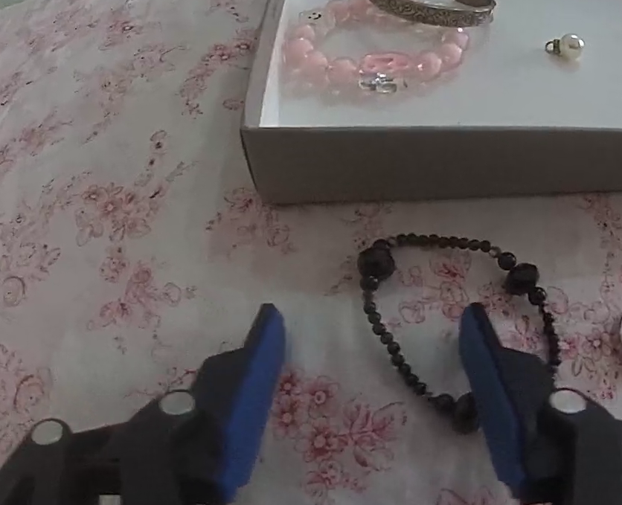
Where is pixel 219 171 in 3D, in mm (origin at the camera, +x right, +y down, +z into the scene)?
(-34, -29, 166)

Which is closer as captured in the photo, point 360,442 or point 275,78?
point 360,442

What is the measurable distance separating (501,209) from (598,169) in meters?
0.037

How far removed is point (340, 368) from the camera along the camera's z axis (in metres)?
0.123

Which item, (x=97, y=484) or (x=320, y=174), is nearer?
(x=97, y=484)

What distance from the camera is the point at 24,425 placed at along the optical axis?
119 mm

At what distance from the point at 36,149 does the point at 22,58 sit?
119mm

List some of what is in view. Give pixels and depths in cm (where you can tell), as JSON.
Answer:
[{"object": "metal cuff", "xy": [435, 7], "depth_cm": 18.2}, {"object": "black bead bracelet", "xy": [454, 315]}, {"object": "pink bead bracelet", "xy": [376, 59]}]

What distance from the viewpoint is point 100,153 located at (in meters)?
0.181

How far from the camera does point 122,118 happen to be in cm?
19.2

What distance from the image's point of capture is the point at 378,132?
122 mm

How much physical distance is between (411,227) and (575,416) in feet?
0.287

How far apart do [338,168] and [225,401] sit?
79 millimetres

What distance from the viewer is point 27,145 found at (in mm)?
192

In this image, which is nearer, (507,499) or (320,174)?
(507,499)

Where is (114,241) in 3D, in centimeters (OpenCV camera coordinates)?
(-7.1, -0.3, 15.4)

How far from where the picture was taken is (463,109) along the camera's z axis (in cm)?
17.0

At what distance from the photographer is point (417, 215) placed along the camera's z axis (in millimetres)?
146
